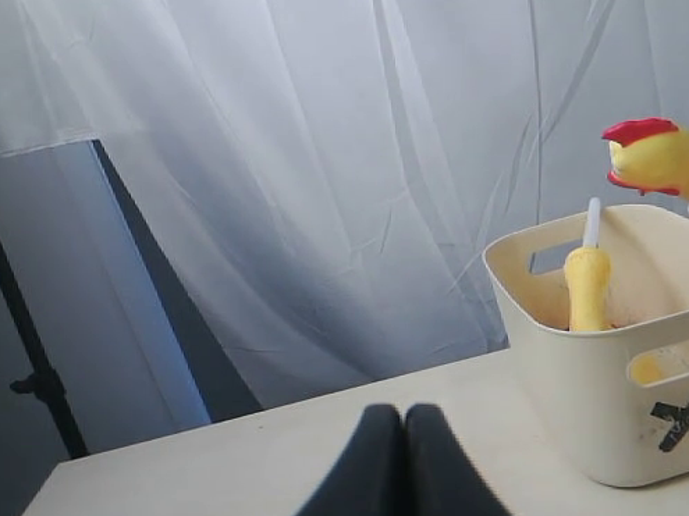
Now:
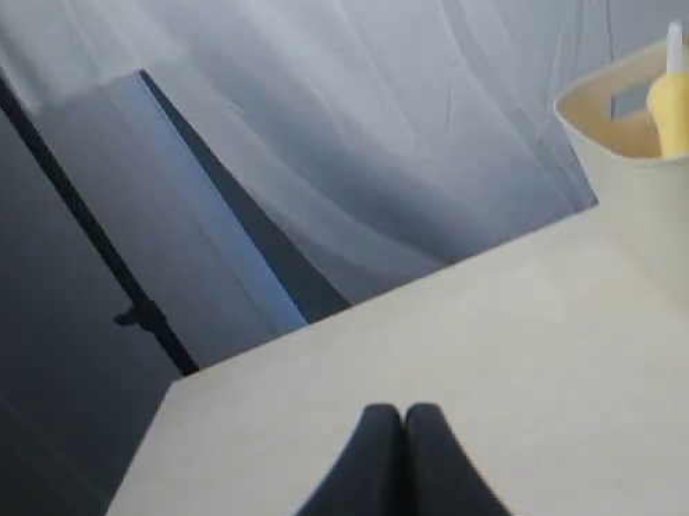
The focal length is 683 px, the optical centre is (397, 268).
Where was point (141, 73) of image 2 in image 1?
[94, 141]
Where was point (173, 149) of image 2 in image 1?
[110, 217]
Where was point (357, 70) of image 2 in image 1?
[307, 180]
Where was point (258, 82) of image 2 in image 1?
[210, 173]
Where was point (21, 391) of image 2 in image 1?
out of view
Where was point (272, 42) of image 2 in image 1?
[231, 140]
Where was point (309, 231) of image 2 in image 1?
[231, 320]
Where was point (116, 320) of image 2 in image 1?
[12, 387]
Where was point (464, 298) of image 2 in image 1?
hidden
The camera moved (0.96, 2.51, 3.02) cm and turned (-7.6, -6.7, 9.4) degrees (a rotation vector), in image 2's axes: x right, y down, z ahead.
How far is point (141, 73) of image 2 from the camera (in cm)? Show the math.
Match in image 1: (94, 141)
Lens distortion: small
Corrected for the turn = (94, 141) rotated by (7.6, 6.7, -9.4) degrees = (155, 98)
Disparity in y = 98 - 73 = 25 px
Pixels from centre = 98 - 268 = -170 px
Depth = (focal length · move down - pixels from centre · move ahead) / disparity = (683 · 2.51 - (-170) · 3.02) / 25 = (1714.33 - (-513.4)) / 25 = 2227.73 / 25 = 89.1 cm
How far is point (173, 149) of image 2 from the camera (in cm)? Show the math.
Match in image 1: (110, 217)
Lens distortion: small
Corrected for the turn = (110, 217) rotated by (7.6, 6.7, -9.4) degrees = (185, 169)
Disparity in y = 169 - 149 = 20 px
Pixels from centre = 169 - 268 = -99 px
Depth = (focal length · move down - pixels from centre · move ahead) / disparity = (683 · 2.51 - (-99) · 3.02) / 20 = (1714.33 - (-298.98)) / 20 = 2013.31 / 20 = 100.7 cm
